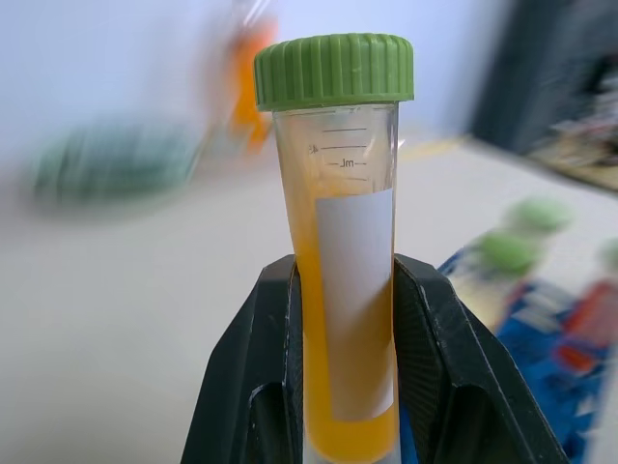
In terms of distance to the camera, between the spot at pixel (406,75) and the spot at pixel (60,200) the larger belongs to the spot at pixel (60,200).
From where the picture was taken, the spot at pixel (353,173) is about 7.8 cm away.
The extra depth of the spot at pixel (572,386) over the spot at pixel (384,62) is 16.7 cm.
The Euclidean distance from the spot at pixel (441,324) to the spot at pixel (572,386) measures 23.7 cm.
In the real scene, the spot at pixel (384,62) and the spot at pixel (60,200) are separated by 47.8 cm, point to point.
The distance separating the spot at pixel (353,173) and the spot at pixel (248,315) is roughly 3.5 cm.
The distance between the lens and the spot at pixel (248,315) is 7.2 cm.
